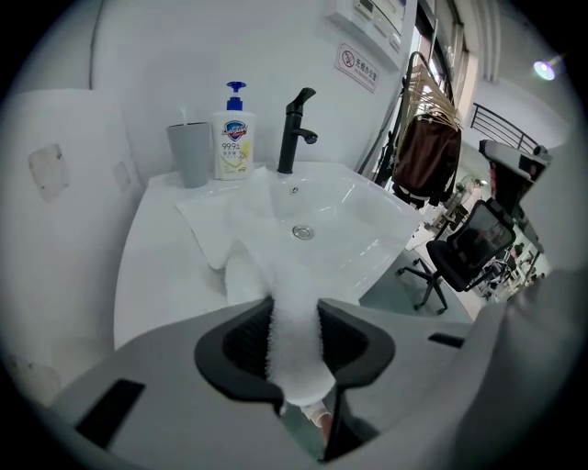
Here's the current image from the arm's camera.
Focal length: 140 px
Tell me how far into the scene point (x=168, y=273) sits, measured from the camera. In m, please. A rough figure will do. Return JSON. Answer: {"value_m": 0.13}
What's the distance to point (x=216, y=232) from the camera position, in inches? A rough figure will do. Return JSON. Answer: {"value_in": 7}
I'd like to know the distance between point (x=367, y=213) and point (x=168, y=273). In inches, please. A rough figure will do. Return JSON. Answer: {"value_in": 21}
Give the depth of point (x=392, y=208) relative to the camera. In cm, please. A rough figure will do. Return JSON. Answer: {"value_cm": 39}
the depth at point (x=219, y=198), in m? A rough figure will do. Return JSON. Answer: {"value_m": 0.24}
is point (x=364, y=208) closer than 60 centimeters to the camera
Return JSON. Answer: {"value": true}
